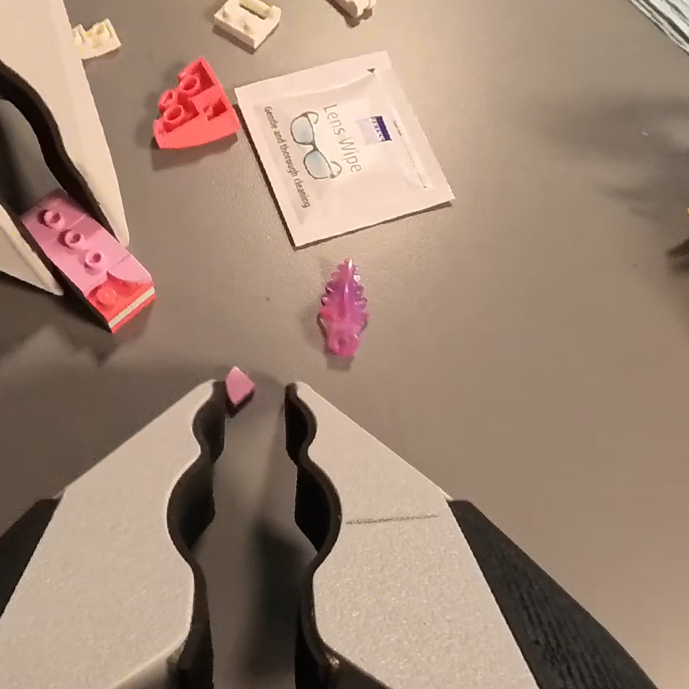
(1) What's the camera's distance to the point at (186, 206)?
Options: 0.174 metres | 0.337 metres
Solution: 0.174 metres
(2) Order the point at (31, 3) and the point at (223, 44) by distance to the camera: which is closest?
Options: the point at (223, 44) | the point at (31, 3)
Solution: the point at (31, 3)
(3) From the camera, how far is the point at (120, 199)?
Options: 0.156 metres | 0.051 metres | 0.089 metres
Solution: 0.156 metres
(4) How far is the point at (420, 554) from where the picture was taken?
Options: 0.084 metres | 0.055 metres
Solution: 0.084 metres
